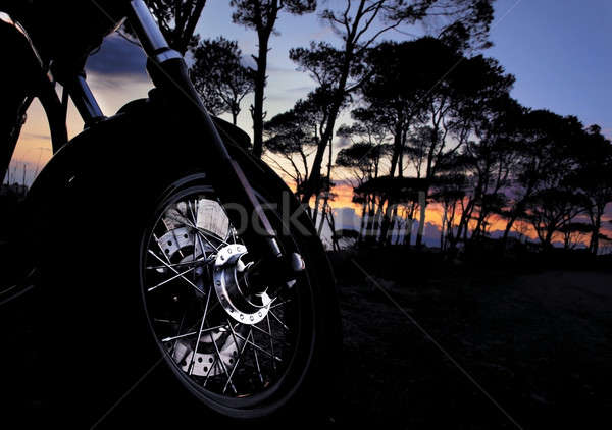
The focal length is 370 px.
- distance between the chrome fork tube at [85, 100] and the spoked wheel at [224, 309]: 67cm
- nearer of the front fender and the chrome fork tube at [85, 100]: the front fender
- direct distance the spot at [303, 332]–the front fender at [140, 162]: 43cm
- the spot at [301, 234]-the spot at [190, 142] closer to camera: the spot at [190, 142]
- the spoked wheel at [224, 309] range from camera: 72cm
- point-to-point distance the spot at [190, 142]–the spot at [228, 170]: 8cm
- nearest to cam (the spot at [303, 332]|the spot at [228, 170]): the spot at [228, 170]
